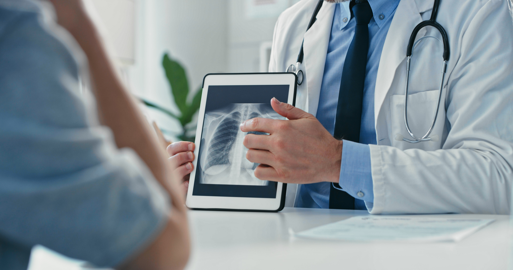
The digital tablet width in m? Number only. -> 0.187
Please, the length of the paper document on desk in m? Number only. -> 0.270
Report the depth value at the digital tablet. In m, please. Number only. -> 0.915
